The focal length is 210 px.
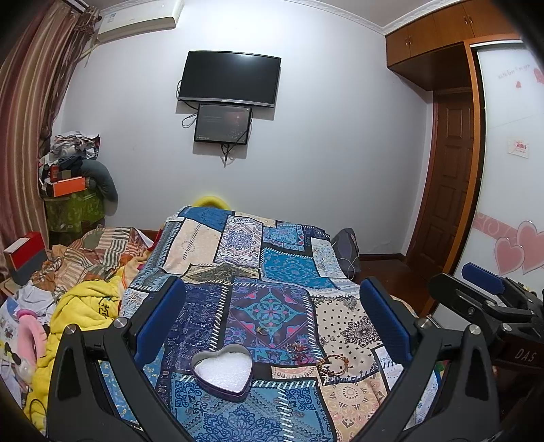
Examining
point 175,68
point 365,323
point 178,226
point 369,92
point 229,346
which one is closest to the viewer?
point 229,346

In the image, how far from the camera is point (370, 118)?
1.580 meters

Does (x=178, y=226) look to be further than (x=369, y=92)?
No

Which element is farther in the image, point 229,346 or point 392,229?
point 392,229

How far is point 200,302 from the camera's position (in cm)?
41.9

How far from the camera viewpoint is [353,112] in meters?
1.546

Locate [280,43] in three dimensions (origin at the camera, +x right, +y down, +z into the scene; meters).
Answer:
(0.060, -1.442, 1.260)

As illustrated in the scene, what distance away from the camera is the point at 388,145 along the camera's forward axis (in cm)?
168.6

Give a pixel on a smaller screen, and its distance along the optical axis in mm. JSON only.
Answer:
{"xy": [223, 123], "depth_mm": 1356}

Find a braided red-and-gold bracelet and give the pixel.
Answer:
[332, 364]

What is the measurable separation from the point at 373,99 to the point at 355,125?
1.181 ft

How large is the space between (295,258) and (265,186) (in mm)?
901

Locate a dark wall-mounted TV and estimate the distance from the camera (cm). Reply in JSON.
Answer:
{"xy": [230, 79], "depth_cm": 125.9}

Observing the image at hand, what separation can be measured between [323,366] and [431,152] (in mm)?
2314

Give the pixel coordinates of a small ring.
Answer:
(261, 330)

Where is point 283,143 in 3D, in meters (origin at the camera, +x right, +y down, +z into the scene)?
(0.081, -0.584, 1.548)

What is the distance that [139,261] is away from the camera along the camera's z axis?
65.5 centimetres

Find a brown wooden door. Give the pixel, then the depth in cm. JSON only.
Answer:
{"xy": [449, 190], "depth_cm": 145.1}

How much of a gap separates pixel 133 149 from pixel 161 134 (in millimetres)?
273

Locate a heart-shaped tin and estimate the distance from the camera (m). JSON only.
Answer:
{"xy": [223, 372], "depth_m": 0.248}

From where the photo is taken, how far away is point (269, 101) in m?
1.362

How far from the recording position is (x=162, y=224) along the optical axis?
1582 millimetres

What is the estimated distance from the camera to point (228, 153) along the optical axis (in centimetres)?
150.6
